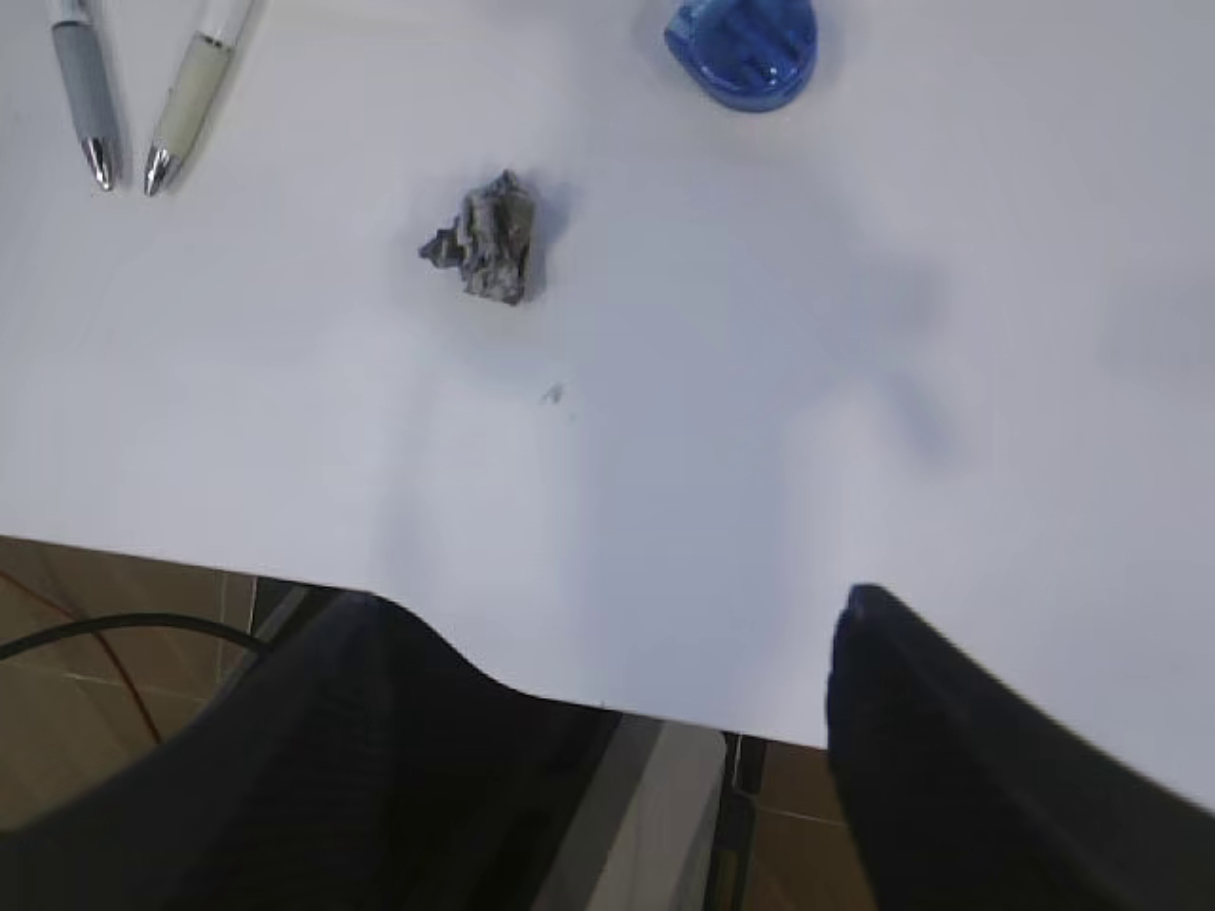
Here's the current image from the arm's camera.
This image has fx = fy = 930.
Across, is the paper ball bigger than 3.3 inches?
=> Nope
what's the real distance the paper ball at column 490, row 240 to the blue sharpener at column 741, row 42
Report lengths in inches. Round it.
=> 4 inches
